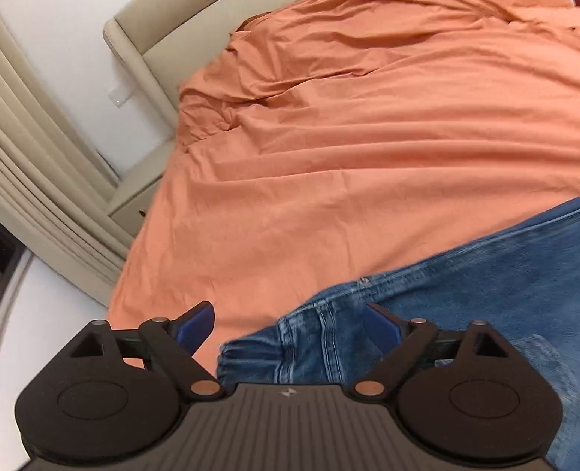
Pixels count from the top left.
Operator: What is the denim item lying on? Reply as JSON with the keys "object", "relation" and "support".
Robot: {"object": "denim item", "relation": "on", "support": "bed with an orange sheet"}
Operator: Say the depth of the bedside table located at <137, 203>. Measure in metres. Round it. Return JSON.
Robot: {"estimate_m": 0.99}
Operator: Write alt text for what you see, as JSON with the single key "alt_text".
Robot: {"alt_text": "A robot gripper's two black fingers over blue denim clothing lying on a bed with an orange sheet"}
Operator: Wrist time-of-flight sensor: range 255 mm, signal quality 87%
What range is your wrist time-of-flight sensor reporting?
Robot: My wrist time-of-flight sensor is reporting a range of 255 mm.
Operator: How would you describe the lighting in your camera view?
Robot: Bright and fairly even
